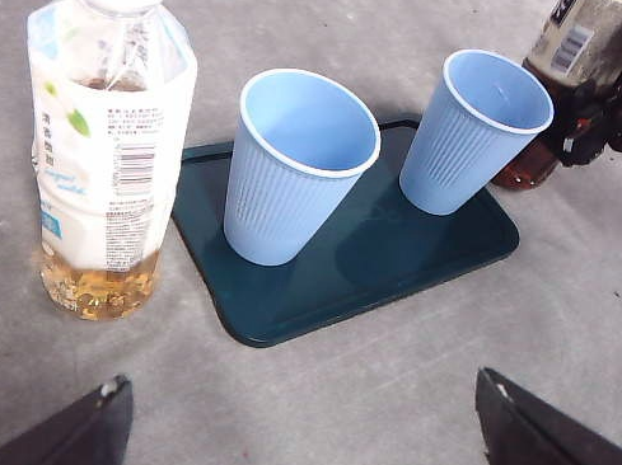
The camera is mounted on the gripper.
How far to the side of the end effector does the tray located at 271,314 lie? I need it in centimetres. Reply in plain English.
Roughly 2.3 centimeters to the left for the tray located at 271,314.
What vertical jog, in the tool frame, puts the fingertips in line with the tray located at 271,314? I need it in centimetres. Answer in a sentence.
The TCP, moving up or down in the gripper frame to center on the tray located at 271,314, needs to go 9.4 centimeters down.
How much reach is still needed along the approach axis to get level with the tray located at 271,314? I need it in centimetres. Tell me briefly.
Roughly 22.2 centimeters.
